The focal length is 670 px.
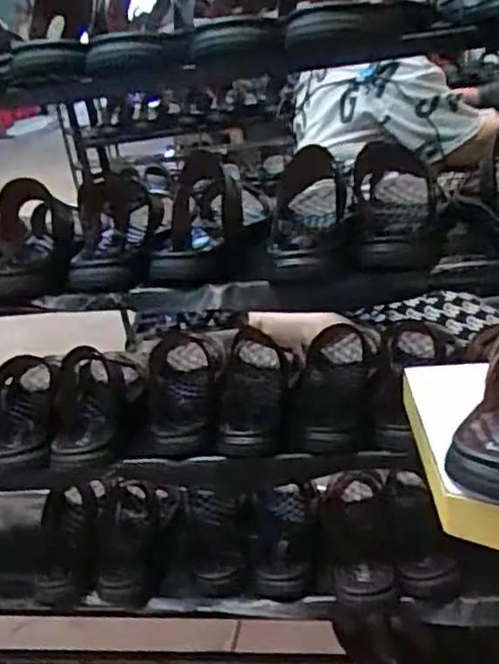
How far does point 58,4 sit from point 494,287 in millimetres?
597

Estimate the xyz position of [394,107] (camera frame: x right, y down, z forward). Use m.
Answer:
(0.279, -0.434, 1.272)

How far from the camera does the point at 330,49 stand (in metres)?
0.601

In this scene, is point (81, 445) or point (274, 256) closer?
point (274, 256)

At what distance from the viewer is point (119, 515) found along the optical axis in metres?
1.088

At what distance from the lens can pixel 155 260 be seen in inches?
29.35

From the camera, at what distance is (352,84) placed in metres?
1.260

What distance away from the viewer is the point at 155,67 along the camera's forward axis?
2.018 feet

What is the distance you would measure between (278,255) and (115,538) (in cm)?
58.8

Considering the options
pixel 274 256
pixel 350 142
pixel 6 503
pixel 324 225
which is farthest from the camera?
pixel 350 142

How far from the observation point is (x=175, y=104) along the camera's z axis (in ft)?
6.750

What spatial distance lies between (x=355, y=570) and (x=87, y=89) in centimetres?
67.3

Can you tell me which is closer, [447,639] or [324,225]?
[324,225]

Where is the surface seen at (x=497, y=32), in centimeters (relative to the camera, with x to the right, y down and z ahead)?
(21.8, -26.4, 57.5)

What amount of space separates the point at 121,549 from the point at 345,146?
886 mm

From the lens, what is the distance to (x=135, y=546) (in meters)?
1.037

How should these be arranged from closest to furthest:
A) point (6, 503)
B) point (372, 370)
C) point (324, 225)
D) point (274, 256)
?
point (274, 256)
point (324, 225)
point (372, 370)
point (6, 503)

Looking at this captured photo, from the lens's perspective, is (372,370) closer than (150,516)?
Yes

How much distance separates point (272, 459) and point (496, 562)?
30.8 centimetres

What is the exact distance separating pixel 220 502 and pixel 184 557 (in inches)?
4.36

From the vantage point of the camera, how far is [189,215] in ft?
2.998

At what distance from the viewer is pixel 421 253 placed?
0.667 metres

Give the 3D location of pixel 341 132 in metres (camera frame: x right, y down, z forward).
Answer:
(0.187, -0.407, 1.345)
